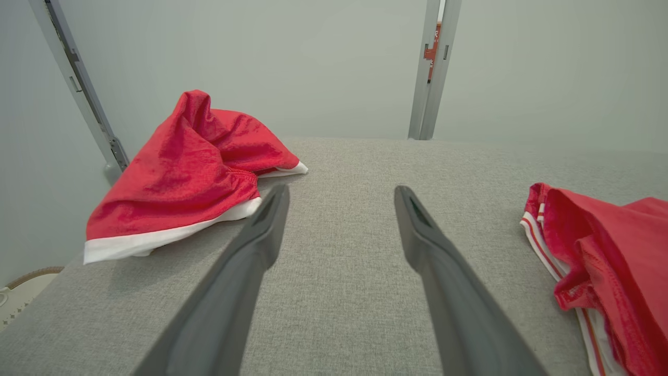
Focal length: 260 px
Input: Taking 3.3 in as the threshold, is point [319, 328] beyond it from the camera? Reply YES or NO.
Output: YES
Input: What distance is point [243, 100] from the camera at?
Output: 75.4 cm
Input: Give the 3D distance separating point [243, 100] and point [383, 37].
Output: 42.8 cm
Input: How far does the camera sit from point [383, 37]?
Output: 64.7 cm
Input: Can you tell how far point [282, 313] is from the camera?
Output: 19.6 cm
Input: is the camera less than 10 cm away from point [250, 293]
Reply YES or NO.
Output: YES
